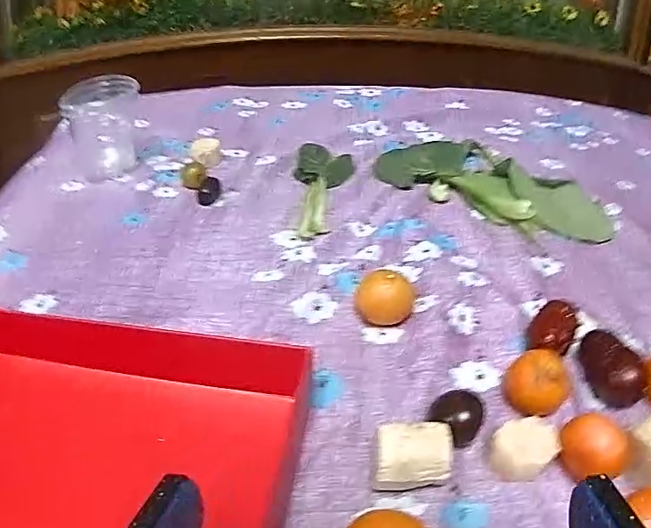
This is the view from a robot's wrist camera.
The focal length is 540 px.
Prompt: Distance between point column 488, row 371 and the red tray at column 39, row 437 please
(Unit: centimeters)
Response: 23.8 centimeters

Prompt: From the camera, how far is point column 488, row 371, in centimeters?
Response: 27.4 centimeters

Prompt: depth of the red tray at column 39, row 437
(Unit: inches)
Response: 9.2 inches

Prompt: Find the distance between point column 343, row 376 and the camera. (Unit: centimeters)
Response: 27.3 centimeters

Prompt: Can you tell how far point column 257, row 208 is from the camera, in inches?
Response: 16.6 inches

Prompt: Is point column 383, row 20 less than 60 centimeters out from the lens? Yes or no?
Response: no

